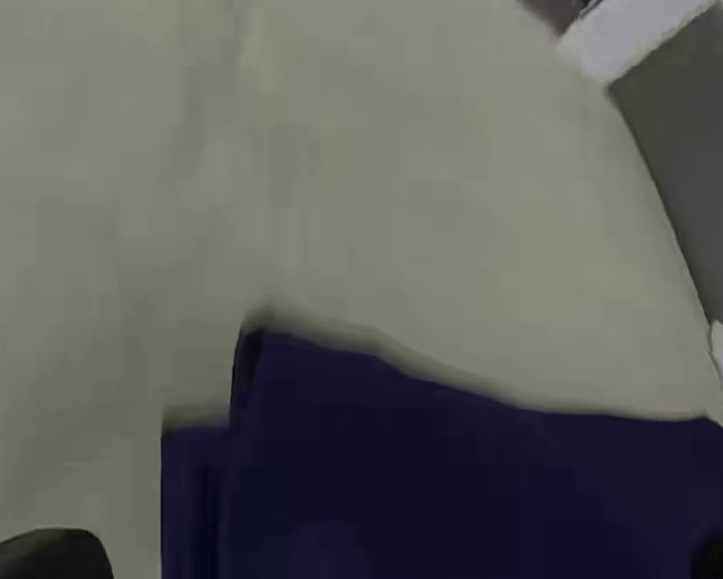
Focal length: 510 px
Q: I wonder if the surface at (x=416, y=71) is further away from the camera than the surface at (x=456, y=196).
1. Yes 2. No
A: 1
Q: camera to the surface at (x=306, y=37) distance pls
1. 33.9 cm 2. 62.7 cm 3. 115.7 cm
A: 1
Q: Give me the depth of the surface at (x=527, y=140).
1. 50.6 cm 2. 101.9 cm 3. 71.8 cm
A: 1
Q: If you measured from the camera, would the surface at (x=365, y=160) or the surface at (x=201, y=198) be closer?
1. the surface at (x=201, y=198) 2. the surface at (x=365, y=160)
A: 1
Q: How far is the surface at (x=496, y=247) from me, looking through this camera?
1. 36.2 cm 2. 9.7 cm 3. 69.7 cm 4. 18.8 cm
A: 1
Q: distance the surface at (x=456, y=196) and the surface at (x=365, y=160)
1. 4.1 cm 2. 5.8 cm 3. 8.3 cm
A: 3
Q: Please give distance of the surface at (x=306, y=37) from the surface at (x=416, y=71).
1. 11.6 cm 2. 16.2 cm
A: 1
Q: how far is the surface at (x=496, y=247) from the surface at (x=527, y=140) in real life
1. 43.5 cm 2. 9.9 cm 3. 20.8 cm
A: 3
